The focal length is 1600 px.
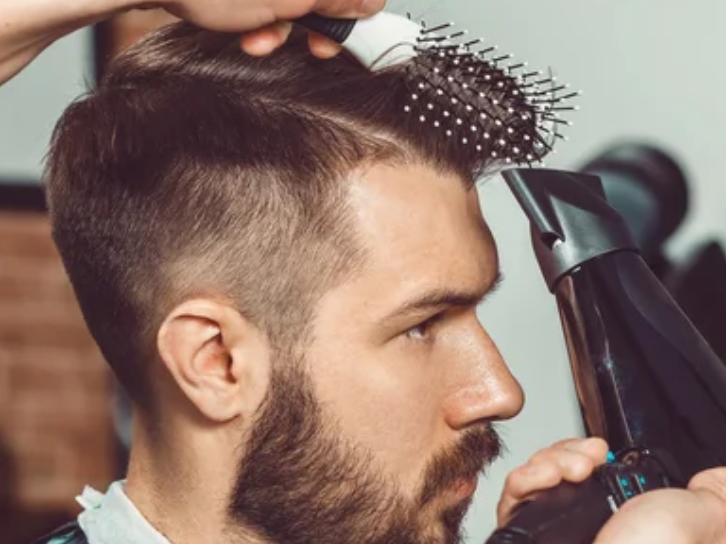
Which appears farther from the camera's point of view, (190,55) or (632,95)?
(632,95)

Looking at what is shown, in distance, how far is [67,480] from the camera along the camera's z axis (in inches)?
148

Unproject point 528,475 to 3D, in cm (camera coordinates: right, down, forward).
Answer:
(11, 14, 110)

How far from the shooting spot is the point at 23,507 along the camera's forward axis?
3.79 metres

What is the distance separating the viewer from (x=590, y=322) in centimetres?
114

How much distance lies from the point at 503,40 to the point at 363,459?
2240 millimetres

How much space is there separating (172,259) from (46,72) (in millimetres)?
2511

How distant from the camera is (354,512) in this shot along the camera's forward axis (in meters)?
1.27

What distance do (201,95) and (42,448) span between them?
266 cm

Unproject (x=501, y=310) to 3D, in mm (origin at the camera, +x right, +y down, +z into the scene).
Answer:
(237, 66, 2741)

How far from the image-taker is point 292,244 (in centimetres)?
124

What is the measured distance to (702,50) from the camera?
334 centimetres

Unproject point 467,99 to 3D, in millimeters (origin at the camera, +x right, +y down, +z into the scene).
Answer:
(81, -134, 1242)

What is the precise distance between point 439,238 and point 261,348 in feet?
0.53

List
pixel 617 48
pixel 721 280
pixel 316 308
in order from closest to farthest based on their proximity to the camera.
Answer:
pixel 316 308, pixel 721 280, pixel 617 48

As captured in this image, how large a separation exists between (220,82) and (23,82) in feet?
8.32

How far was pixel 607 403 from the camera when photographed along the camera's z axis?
1.15 m

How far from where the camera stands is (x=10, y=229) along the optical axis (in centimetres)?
373

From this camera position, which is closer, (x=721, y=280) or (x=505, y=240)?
(x=505, y=240)

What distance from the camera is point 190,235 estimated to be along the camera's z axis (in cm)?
123

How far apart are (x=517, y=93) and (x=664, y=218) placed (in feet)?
2.45

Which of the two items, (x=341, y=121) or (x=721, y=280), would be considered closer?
(x=341, y=121)

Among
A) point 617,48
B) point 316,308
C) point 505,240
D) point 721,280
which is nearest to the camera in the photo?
point 316,308
